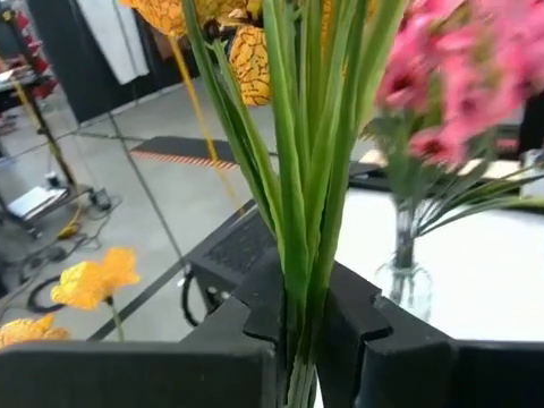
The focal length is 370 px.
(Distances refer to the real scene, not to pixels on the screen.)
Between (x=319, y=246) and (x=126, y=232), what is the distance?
2.718 metres

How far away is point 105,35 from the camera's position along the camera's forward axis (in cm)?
370.5

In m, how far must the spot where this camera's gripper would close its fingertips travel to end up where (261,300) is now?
0.038

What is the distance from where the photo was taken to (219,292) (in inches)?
40.52

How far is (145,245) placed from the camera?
240.9 cm

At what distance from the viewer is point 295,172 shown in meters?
0.079

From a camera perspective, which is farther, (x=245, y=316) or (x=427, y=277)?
(x=427, y=277)

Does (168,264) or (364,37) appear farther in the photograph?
(168,264)

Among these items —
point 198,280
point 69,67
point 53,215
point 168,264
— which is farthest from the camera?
point 69,67

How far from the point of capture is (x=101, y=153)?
4.019 metres

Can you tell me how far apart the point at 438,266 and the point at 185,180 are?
2892 mm

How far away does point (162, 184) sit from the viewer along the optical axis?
10.539 feet

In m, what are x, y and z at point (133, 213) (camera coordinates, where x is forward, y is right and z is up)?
(2.825, -1.083, -0.076)

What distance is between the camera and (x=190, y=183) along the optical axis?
3143 mm

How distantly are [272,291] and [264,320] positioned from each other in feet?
0.040

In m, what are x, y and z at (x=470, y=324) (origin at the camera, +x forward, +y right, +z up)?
(0.420, 0.226, -0.138)

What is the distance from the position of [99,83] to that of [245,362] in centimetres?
438.0

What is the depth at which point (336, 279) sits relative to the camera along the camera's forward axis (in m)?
0.083

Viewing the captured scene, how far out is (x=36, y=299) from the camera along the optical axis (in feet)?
6.581

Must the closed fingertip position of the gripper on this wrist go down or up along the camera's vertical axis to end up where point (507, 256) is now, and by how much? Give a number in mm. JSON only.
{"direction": "down", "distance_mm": 51}

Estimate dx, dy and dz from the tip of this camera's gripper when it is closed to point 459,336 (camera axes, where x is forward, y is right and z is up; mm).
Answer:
(300, 201, -127)

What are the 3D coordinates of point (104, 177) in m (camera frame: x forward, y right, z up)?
(3.546, -1.642, 0.261)

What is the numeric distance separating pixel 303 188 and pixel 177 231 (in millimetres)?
2510

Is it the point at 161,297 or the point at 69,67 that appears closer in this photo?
the point at 161,297

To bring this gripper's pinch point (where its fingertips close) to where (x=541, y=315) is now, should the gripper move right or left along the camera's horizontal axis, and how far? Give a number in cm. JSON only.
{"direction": "right", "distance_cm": 29.6}

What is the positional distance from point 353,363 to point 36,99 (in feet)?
9.718

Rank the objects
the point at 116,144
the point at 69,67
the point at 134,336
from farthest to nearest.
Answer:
the point at 116,144 > the point at 69,67 > the point at 134,336
